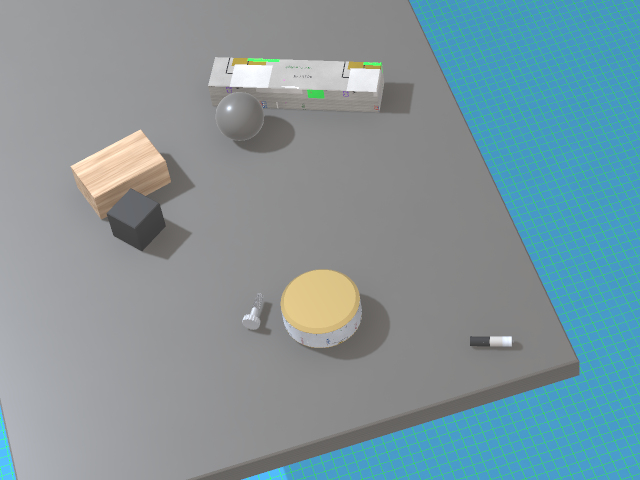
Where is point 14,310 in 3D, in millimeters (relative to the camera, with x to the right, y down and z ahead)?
(-338, 78, 2016)

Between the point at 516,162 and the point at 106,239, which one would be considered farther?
the point at 516,162

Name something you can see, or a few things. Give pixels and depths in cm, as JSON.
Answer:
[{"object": "block", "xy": [120, 172], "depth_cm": 207.1}, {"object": "battery", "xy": [491, 341], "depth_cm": 191.0}]

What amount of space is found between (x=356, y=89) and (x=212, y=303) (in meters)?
0.317

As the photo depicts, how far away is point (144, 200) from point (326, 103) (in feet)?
0.838

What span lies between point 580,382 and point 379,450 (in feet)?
1.097

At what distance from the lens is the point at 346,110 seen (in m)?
2.143

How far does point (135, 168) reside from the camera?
2072 millimetres

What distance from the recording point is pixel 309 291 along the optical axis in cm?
194.4

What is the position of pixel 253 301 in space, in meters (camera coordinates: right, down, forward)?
(-0.073, 0.067, 1.988)

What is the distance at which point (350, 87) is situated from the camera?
2.118 metres

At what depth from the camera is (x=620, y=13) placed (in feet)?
10.955

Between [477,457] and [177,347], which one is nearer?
[177,347]

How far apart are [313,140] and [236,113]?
98 millimetres

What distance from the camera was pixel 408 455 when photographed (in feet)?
9.214

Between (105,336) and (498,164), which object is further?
(498,164)

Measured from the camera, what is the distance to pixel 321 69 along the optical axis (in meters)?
2.141

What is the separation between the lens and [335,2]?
7.413ft
